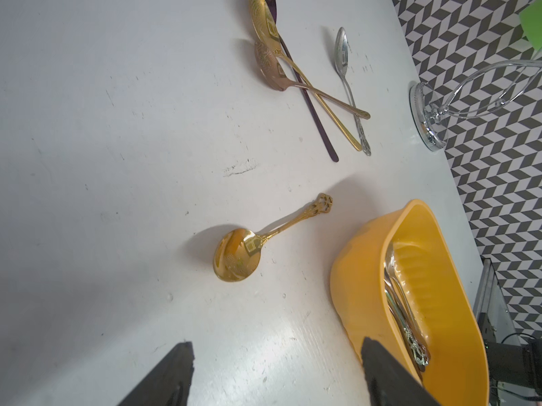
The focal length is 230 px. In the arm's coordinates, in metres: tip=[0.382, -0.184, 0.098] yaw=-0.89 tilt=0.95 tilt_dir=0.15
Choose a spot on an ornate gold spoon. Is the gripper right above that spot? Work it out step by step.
Ornate gold spoon: at (261, 14)
Going straight down, the gripper lands at: (195, 322)
Error right in the image ~ 0.038 m
Error up in the image ~ 0.287 m
Image right, in the arm's axes = (cos(yaw), sin(yaw)) = (cos(-0.89), sin(-0.89)) = (0.629, -0.777)
Image up, in the arm's axes = (-sin(yaw), cos(yaw)) = (0.777, 0.629)
Move = error right * image right + error up * image up = 0.038 * (0.629, -0.777) + 0.287 * (0.777, 0.629) = (0.247, 0.151) m
Target = tip + move = (0.382, -0.184) + (0.247, 0.151) = (0.629, -0.033) m
Length of the move = sqrt(0.247**2 + 0.151**2) = 0.289 m
Lined up (within 0.02 m)? 0.289 >= 0.02, so no
